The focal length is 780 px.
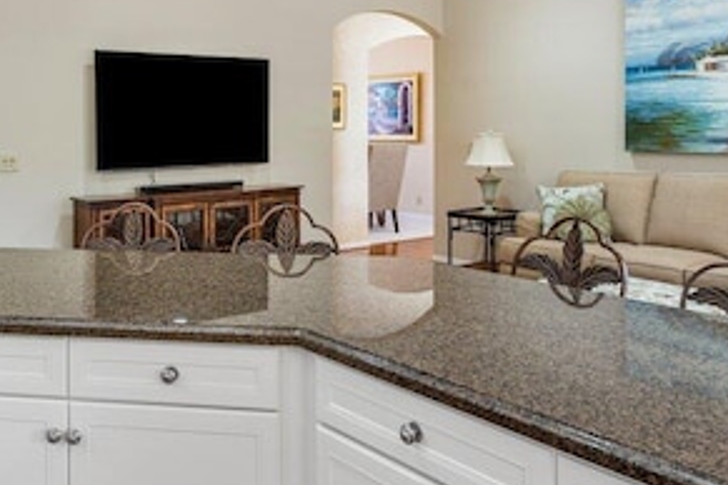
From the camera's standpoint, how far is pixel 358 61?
8.20 metres

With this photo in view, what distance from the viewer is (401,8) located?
637 cm

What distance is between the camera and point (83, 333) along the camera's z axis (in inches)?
66.6

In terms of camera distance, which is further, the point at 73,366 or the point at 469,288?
the point at 469,288

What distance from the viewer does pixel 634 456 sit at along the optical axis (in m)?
1.11

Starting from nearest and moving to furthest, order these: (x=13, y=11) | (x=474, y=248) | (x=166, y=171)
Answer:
(x=13, y=11) → (x=166, y=171) → (x=474, y=248)

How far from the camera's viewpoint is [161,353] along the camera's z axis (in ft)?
5.57

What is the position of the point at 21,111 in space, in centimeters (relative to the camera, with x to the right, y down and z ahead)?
(-207, -78, 442)

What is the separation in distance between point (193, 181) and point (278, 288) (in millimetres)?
3429

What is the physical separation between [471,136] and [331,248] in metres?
4.03

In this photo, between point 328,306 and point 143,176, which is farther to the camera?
point 143,176

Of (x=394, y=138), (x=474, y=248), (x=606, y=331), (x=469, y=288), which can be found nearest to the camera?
(x=606, y=331)

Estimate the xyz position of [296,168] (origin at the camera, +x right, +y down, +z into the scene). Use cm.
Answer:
(-53, -57, 587)

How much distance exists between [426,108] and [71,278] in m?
8.54

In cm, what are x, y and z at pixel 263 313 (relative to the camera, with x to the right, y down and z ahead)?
(-23, 16, 179)

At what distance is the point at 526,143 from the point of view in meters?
6.28

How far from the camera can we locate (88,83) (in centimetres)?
468

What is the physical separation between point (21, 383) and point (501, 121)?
17.1 ft

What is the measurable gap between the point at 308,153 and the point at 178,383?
4.34 metres

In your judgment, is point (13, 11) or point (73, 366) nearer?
point (73, 366)

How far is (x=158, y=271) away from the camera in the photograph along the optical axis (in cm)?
225

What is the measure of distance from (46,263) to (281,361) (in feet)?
3.39

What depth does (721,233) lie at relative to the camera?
16.5 feet
